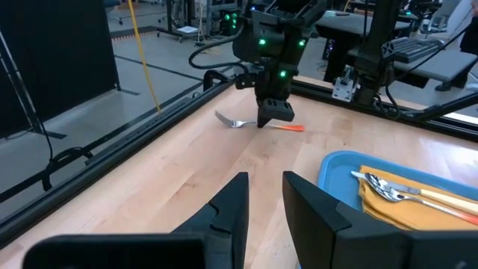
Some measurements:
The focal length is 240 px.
Fingertips: closer than 0.25m to the fork near (233, 123)?
no
Would you say the cream handle near (461, 205) is left or right of the gripper?
right
how far sideways is the napkin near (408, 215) from the tool tip
right 0.237m
Up or down, and how much, to bring the fingers in line with the napkin in the wrist camera picture?
down 0.175m
How deep is the napkin relative to the fingertips, in the gripper's pointing direction?
approximately 0.198m
Would the hand remain short of the cream handle near (461, 205) following a 0.15m forward move along its axis?
yes
